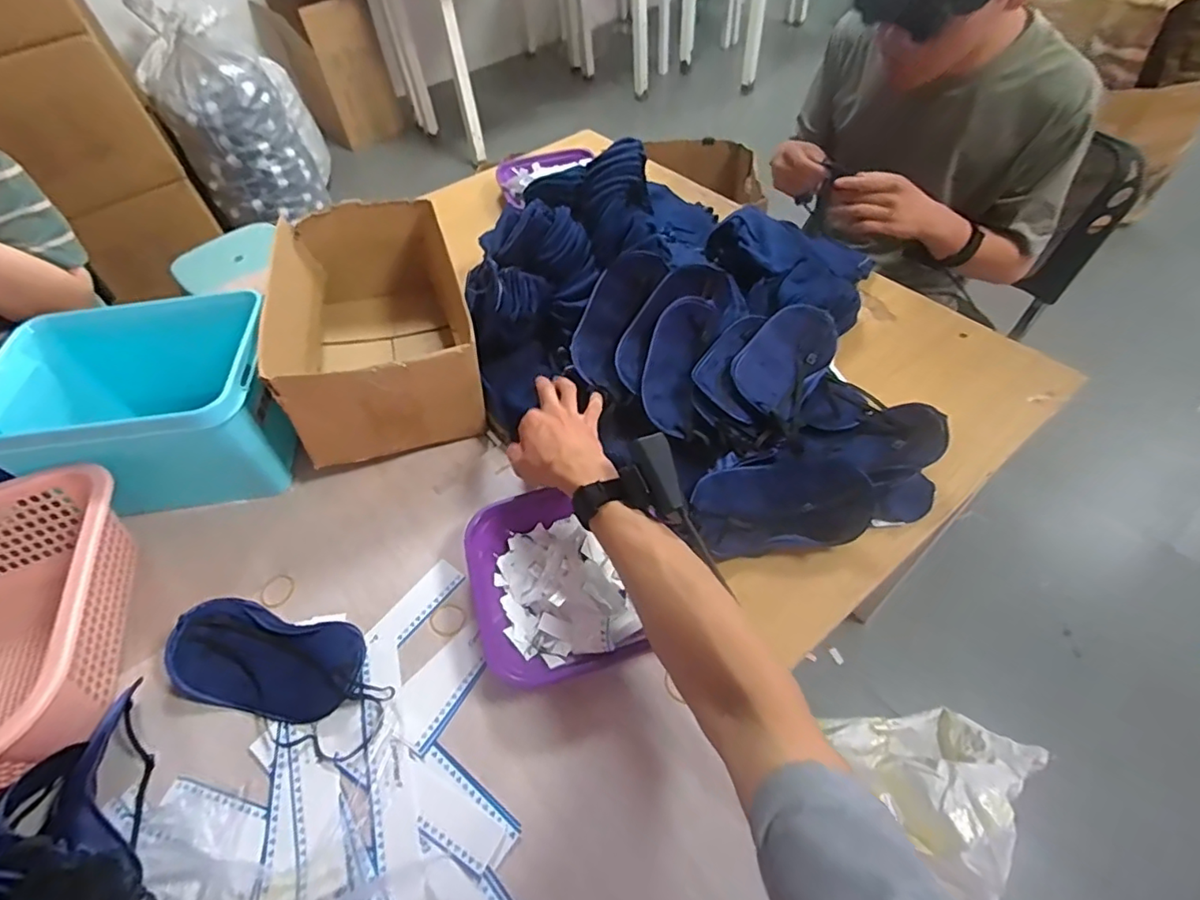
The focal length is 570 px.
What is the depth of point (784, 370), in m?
0.62
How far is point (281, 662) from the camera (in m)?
0.49
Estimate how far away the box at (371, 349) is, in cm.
71.8
